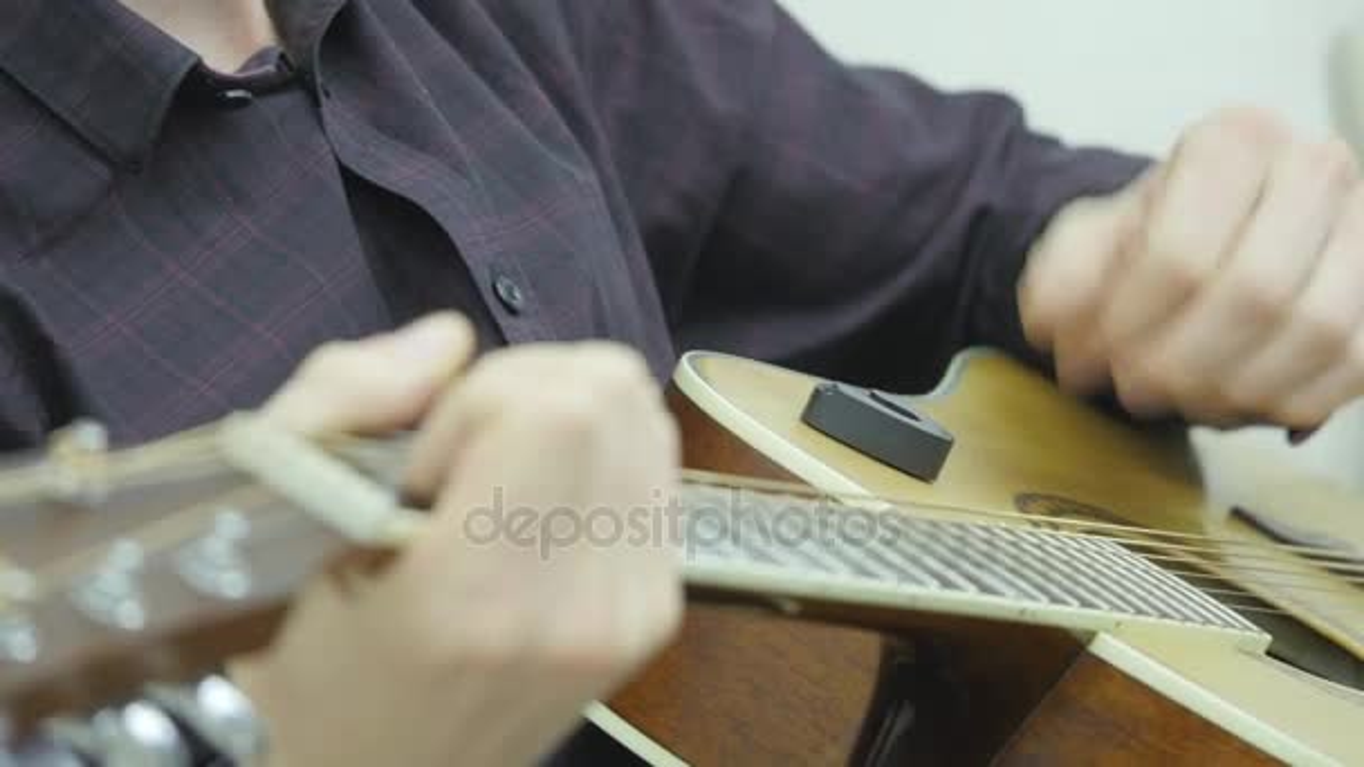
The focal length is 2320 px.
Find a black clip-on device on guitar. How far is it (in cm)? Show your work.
Pixel: (880, 427)
Edge pixels: (810, 398), (945, 458)
Span in pixels = √((945 - 810)² + (458 - 398)²) = 148 px
True span ≈ 6.4 cm
Depth = focal length × true span / span in pixels = 2320 × 6.4 / 148 = 100.3 cm
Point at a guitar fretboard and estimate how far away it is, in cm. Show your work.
Pixel: (941, 561)
Edge pixels: (689, 521), (1259, 633)
Span in pixels = √((1259 - 689)² + (633 - 521)²) = 581 px
True span ≈ 20.4 cm
Depth = focal length × true span / span in pixels = 2320 × 20.4 / 581 = 81.5 cm
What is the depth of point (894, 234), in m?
1.33
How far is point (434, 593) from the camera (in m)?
0.65
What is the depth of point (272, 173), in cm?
97.6
